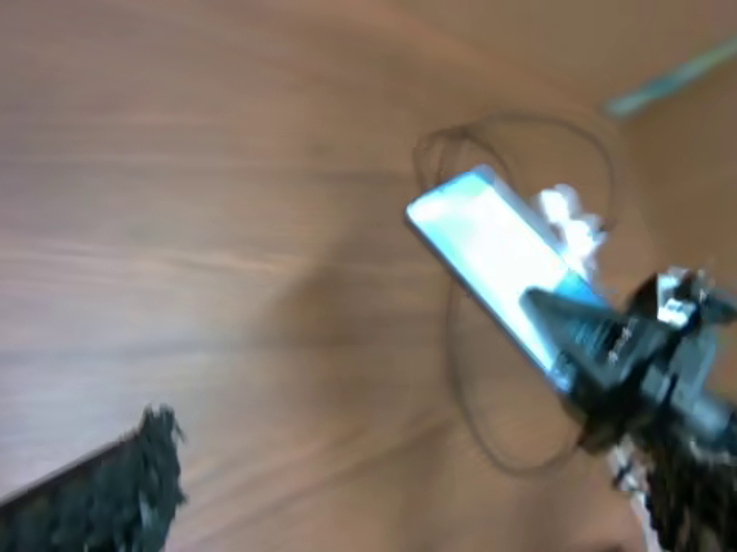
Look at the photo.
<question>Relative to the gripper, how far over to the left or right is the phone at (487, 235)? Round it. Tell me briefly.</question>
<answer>Estimate: 5 cm right.</answer>
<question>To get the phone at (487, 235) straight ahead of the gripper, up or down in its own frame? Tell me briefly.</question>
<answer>Go down.</answer>
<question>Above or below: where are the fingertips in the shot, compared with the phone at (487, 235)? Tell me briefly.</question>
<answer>In the shot, the fingertips are below the phone at (487, 235).</answer>
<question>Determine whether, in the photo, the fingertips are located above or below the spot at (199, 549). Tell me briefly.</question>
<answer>The fingertips appear above the spot at (199, 549) in the photo.</answer>
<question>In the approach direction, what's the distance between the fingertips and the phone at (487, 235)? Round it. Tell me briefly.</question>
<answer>25 cm forward.</answer>
